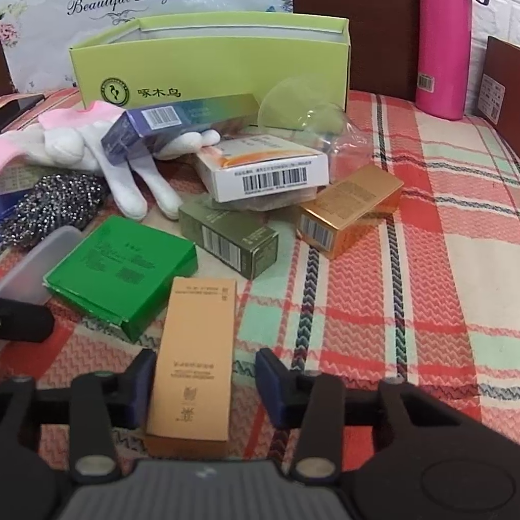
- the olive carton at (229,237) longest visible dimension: 2.6 in
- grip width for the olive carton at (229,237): 1.1 in
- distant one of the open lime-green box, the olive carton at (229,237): The open lime-green box
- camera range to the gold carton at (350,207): 8.2 in
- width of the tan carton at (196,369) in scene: 1.1 in
